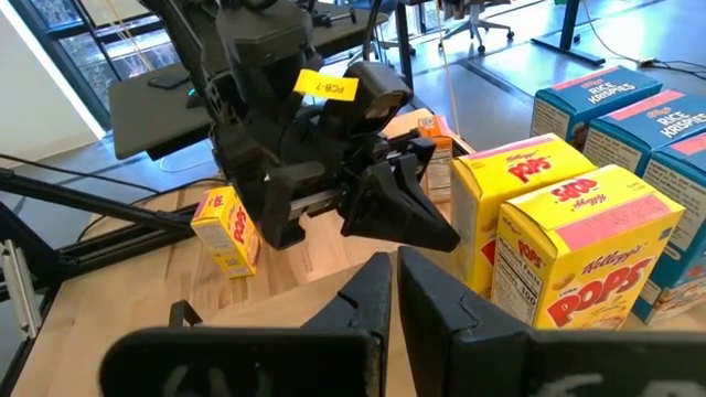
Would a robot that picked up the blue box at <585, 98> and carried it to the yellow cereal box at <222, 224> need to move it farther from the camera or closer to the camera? farther
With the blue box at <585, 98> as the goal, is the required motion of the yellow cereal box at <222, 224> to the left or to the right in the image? right
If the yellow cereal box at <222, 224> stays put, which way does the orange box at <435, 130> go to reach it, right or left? left
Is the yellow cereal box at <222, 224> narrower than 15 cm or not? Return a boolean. True
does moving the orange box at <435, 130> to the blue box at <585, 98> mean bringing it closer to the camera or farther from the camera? closer
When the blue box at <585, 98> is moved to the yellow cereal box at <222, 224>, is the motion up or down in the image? down
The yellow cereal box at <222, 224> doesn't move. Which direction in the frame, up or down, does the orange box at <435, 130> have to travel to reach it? down
